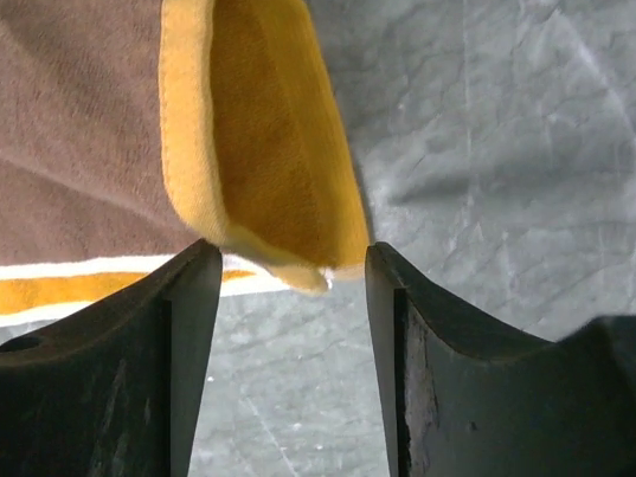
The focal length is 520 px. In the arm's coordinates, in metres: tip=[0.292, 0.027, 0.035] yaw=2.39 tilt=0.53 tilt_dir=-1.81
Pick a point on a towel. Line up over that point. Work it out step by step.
Towel: pixel (77, 121)
Spot straight below the gripper: (310, 224)
Error right in the image ≈ -0.071 m
Error up in the image ≈ 0.034 m
Image right, in the arm's axes = (cos(yaw), sin(yaw)) = (cos(2.39), sin(2.39)) = (-0.731, 0.683)
Image up, in the arm's axes = (-sin(yaw), cos(yaw)) = (-0.683, -0.731)
Move = error right × image right + error up × image up = -0.071 × (-0.731, 0.683) + 0.034 × (-0.683, -0.731) = (0.029, -0.073) m
Goal = tip + move = (0.292, 0.027) + (0.029, -0.073) = (0.321, -0.046) m
Distance to move = √(0.029² + (-0.073)²) = 0.079 m
Lined up before the move (within 0.02 m)? 0.079 ≥ 0.02, so no
